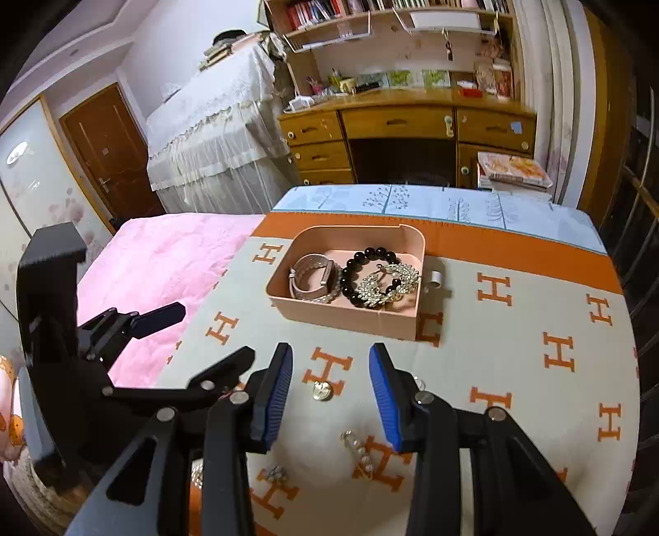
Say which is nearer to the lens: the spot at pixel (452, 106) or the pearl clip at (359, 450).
the pearl clip at (359, 450)

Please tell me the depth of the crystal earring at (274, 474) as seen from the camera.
7.6in

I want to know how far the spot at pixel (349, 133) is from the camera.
39.2in

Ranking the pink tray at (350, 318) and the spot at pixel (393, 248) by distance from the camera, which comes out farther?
the spot at pixel (393, 248)

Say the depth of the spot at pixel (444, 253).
12.5in

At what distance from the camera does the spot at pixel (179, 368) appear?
12.0in

